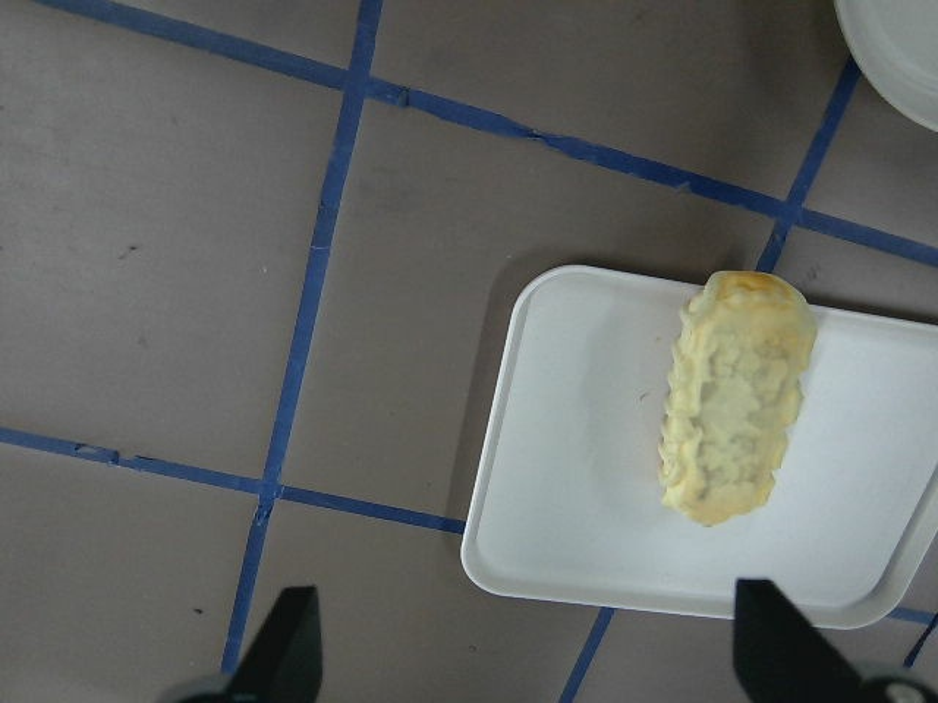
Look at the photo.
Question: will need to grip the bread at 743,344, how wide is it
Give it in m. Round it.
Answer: around 0.07 m

